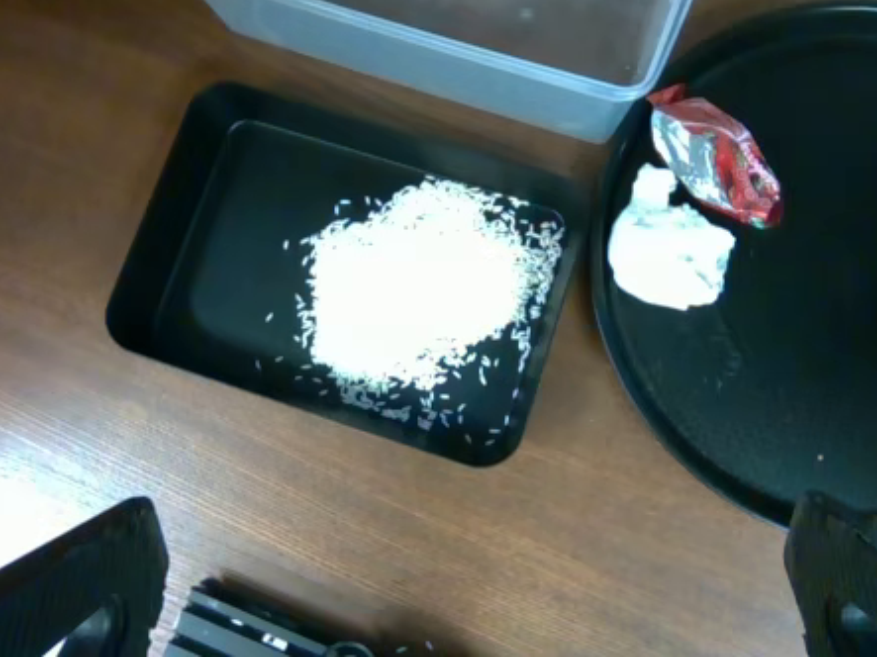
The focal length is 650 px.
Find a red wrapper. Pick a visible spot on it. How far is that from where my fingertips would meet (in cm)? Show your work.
Where the fingertips would meet: at (473, 528), depth: about 9.5 cm
Red wrapper: at (705, 143), depth: about 40.8 cm
Forward = object depth - fingertip depth = 40.8 - 9.5 = 31.3 cm
Right of the fingertips: about 14.4 cm
Down from the fingertips: about -13.4 cm
Straight-line distance = sqrt(forward^2 + right^2 + down^2) = sqrt(31.3^2 + 14.4^2 + (-13.4)^2) = 37.0 cm
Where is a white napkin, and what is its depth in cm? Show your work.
Location: (670, 250)
Opposite edges: (619, 218), (725, 268)
Span in pixels = sqrt((725 - 619)^2 + (268 - 218)^2) = 117 px
Physical span: about 7.5 cm
Depth = focal length * physical span / span in pixels = 650 * 7.5 / 117 = 41.7 cm
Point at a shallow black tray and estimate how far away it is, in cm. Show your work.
Location: (274, 159)
Opposite edges: (151, 202), (552, 333)
Span in pixels = sqrt((552 - 151)^2 + (333 - 202)^2) = 422 px
Physical span: about 27.3 cm
Depth = focal length * physical span / span in pixels = 650 * 27.3 / 422 = 42.0 cm
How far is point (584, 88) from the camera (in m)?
0.355
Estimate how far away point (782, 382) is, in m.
0.415
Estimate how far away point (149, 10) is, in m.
0.472
